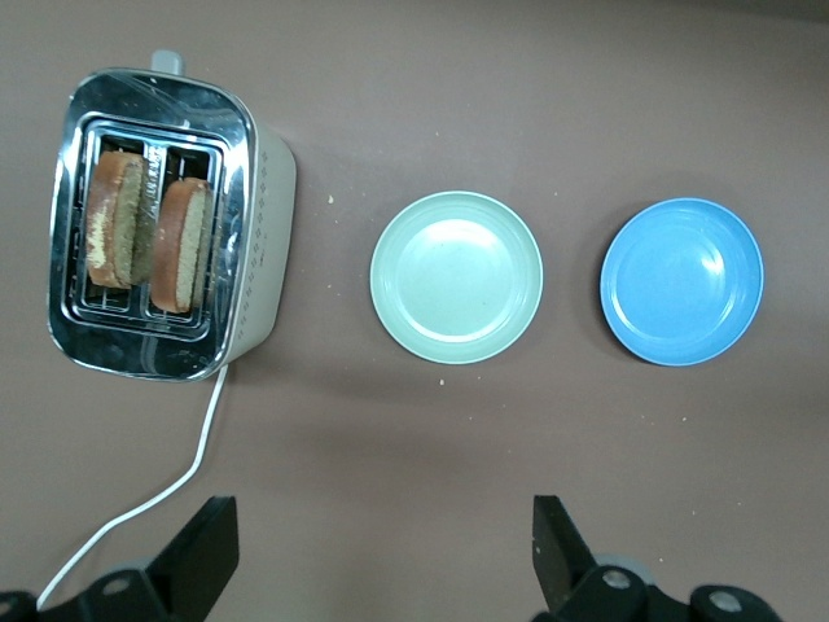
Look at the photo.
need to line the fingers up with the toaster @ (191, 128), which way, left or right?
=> left
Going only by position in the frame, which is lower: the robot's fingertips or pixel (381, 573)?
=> Pixel (381, 573).
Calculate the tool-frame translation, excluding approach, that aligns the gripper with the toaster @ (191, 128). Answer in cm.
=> left 17.0 / up 18.9
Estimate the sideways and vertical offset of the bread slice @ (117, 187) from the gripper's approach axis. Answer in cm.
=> left 20.7 / up 13.8
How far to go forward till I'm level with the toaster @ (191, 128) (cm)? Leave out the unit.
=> 24.7
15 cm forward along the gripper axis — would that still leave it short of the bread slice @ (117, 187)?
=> Yes.
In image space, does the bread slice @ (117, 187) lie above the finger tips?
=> Yes.
